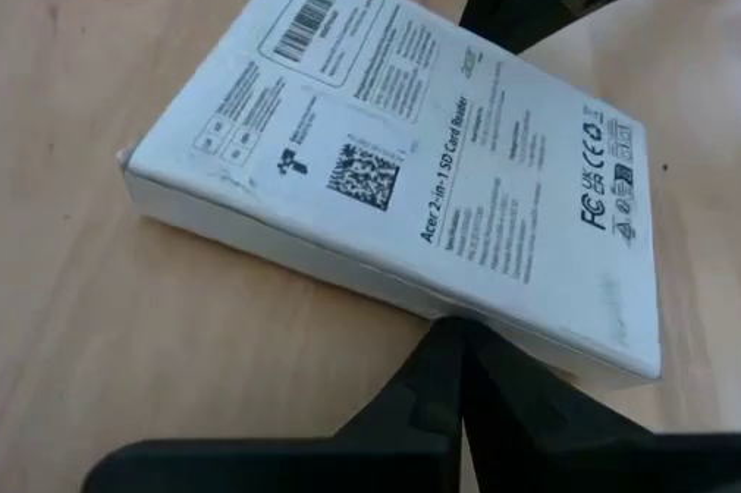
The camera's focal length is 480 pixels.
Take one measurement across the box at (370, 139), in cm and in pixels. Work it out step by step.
Real span ≈ 10.7 cm
Endpoints: (195, 73), (651, 246)
Span in pixels = √((651 − 195)² + (246 − 73)²) = 488 px
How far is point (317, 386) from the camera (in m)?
0.10
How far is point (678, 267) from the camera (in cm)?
15.2
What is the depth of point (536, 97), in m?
0.12
